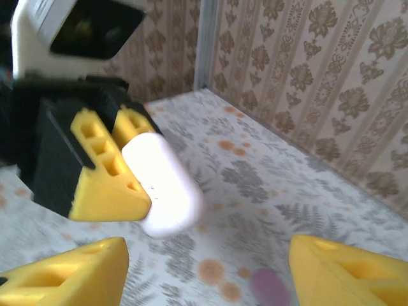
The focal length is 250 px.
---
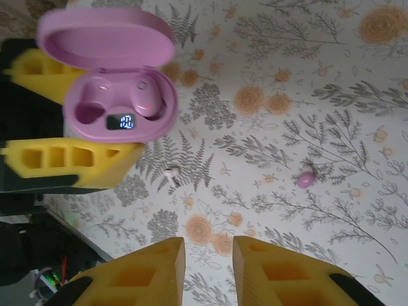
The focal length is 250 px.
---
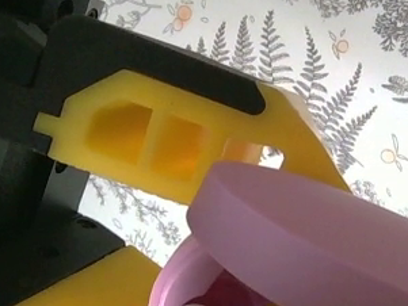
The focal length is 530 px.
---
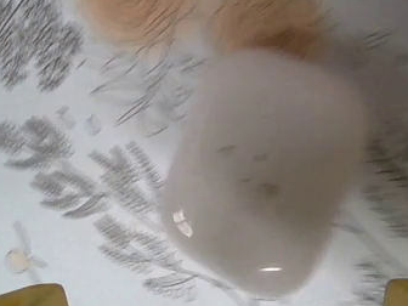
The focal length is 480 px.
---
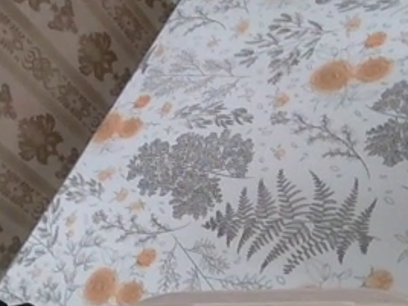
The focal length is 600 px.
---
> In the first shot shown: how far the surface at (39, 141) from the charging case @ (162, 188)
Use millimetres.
around 70 mm
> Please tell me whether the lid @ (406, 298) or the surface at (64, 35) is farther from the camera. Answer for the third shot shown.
the surface at (64, 35)
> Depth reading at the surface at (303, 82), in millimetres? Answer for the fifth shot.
around 607 mm
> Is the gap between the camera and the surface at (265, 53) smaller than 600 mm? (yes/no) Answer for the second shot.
yes
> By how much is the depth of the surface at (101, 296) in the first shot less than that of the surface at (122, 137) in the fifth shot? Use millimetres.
629 mm
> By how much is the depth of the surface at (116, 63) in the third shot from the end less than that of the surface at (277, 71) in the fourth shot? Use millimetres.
26 mm
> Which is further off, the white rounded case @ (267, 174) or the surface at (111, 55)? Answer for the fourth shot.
the surface at (111, 55)
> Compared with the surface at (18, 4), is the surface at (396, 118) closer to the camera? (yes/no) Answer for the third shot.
no
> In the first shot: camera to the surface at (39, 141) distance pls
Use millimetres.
around 131 mm
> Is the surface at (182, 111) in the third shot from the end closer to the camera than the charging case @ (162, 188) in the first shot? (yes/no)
yes
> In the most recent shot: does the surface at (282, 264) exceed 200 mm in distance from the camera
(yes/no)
yes
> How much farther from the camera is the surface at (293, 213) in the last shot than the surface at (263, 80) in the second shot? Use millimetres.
183 mm
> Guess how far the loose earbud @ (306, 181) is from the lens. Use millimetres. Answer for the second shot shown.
around 296 mm
